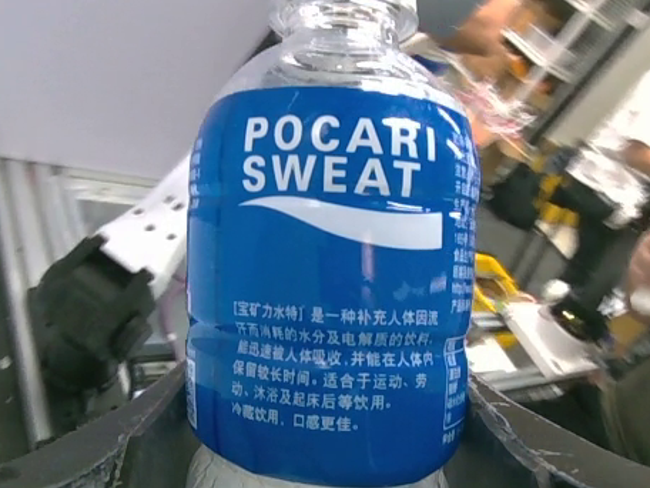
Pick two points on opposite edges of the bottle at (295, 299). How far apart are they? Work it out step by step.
Actual size ≈ 5.5 cm
Edges: (187, 297), (470, 303)
Size in the image = √((470 − 187)² + (303 − 297)²) = 283 px
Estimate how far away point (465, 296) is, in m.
0.106
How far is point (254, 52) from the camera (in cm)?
66.8
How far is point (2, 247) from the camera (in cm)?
58.1
